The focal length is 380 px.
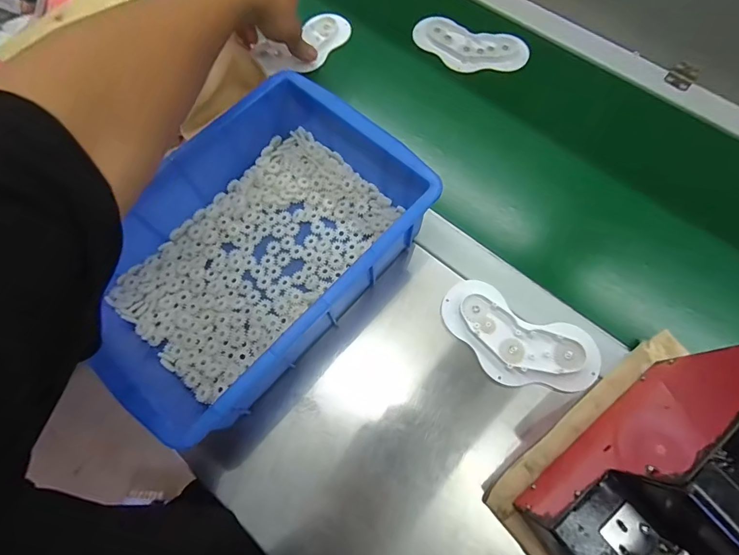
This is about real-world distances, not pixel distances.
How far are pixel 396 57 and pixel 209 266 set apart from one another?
1.050 m

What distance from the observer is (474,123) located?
1222 millimetres

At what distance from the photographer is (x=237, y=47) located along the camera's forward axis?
1.395 ft

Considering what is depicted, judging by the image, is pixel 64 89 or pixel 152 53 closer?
pixel 64 89

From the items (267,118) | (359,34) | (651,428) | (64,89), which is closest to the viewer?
(64,89)

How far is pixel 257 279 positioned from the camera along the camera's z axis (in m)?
0.392

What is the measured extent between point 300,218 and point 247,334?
131 mm

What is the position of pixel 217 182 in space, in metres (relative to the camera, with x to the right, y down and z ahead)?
(-0.159, -0.100, 0.403)

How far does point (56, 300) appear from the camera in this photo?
19.4 centimetres

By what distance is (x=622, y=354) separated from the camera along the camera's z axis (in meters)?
0.353

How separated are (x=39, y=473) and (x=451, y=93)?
1267mm

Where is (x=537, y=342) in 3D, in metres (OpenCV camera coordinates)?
(0.160, 0.062, 0.361)

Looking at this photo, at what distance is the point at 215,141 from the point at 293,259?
0.135 meters

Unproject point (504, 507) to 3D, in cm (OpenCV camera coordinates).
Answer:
(11.0, 18.7, 30.6)

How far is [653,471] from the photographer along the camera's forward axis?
0.675 ft

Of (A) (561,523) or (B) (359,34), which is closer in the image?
(A) (561,523)

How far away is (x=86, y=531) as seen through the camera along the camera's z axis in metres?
0.262

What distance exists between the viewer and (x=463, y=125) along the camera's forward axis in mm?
1233

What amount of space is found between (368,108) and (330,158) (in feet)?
3.176

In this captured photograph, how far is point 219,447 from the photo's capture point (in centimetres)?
40.6

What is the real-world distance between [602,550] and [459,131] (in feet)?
3.985

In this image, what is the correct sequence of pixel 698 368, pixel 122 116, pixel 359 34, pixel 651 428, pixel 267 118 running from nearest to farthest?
pixel 122 116 < pixel 698 368 < pixel 651 428 < pixel 267 118 < pixel 359 34

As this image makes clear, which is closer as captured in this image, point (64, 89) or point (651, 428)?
point (64, 89)
